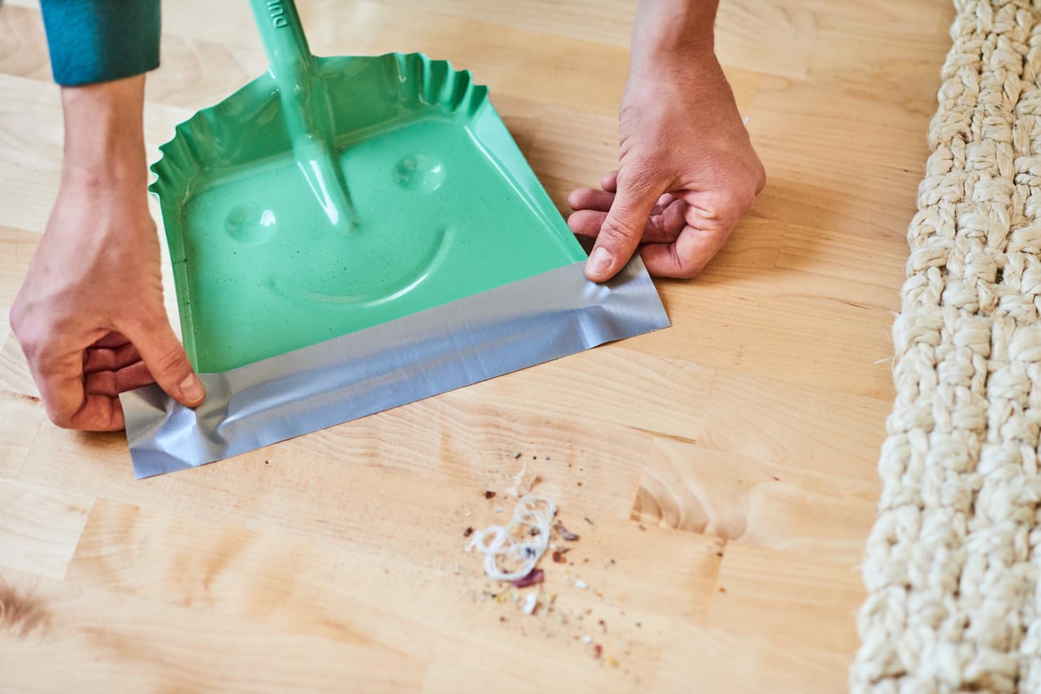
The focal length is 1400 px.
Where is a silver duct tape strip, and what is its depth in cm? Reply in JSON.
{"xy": [391, 364], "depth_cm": 84.7}
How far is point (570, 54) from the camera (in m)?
0.999
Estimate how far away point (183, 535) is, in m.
0.810
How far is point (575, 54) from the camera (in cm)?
99.8
